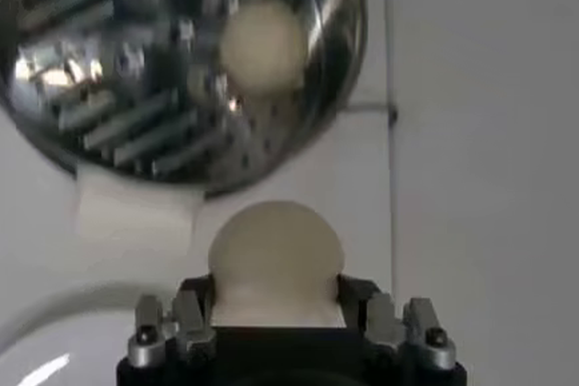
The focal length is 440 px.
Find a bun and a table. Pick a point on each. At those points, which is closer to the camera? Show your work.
Bun: pixel (274, 255), depth: about 22.5 cm
Table: pixel (519, 135), depth: about 65.5 cm
Depths: 22.5 < 65.5
Answer: bun
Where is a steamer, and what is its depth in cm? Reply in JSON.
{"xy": [50, 63], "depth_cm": 36.7}
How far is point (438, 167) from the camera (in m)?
0.61
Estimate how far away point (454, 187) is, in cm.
60.4
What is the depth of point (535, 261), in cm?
62.1
